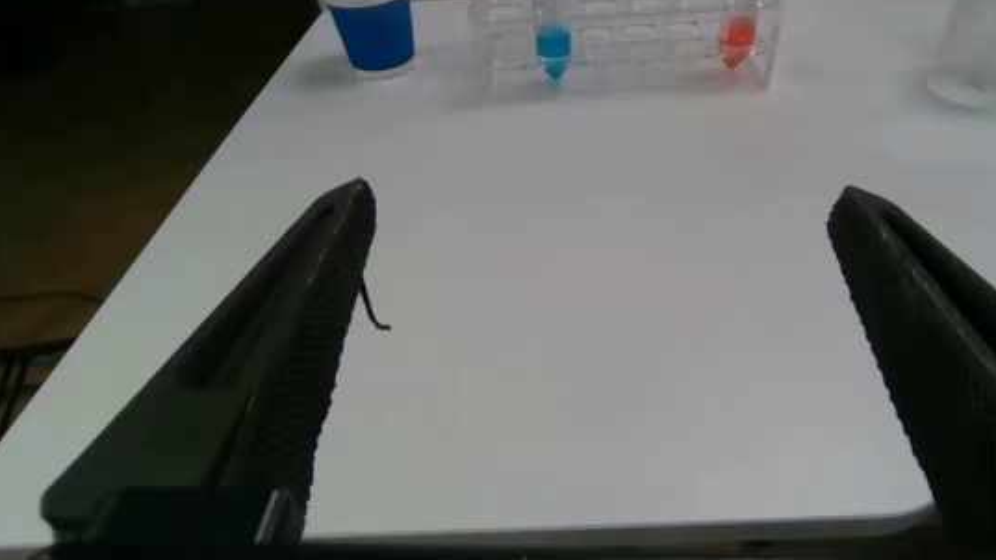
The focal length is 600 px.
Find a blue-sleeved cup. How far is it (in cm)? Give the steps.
Pixel: (368, 23)
Edge pixels: (334, 17), (410, 11)
Span in pixels = sqrt((410 - 334)^2 + (17 - 11)^2) = 76 px
Real span: about 6.3 cm
Distance from the camera = focal length * real span / span in pixels = 600 * 6.3 / 76 = 49.7 cm
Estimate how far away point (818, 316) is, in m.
0.310
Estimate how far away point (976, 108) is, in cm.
44.7
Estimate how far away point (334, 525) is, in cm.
24.5
